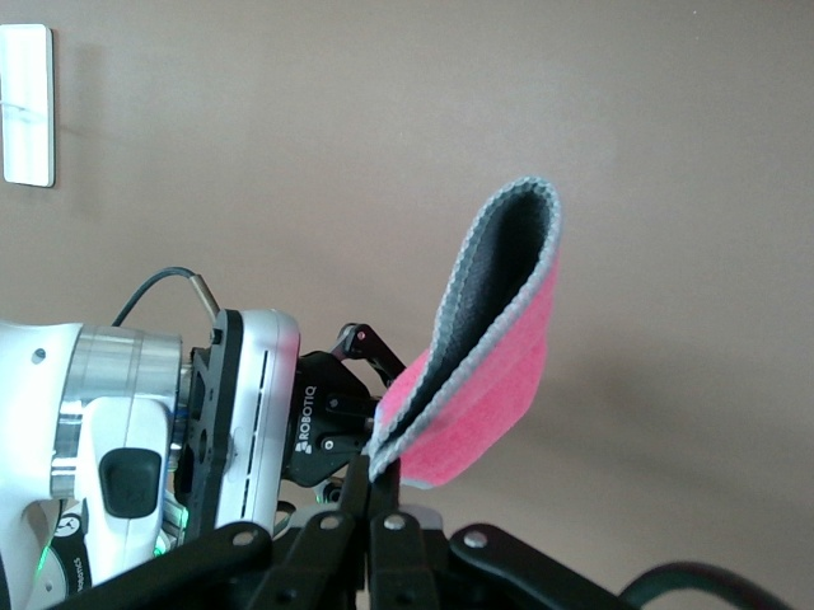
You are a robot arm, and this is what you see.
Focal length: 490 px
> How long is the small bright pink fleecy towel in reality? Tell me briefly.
Around 10.3 cm long.
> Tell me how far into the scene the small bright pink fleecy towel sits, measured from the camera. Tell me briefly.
Roughly 15.7 cm.
